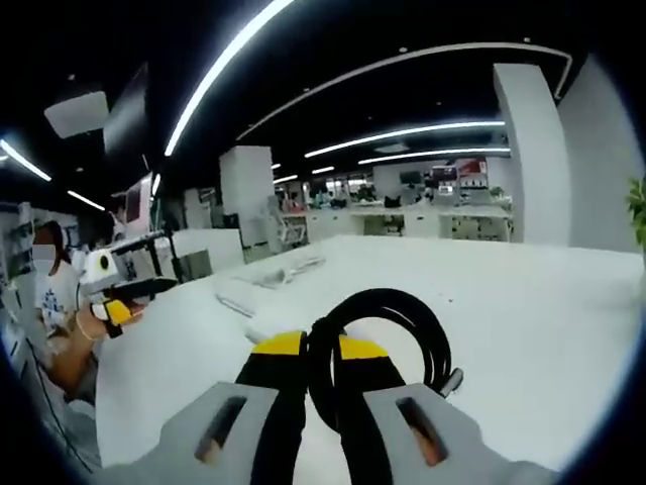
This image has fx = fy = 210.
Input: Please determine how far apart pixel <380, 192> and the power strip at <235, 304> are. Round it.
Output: ~4.9 m
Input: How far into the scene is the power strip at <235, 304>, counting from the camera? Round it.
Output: ~0.5 m
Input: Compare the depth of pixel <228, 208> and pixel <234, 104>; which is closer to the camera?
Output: Pixel <234, 104>
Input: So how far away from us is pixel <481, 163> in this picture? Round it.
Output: ~3.6 m
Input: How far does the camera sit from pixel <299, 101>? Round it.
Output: ~3.0 m
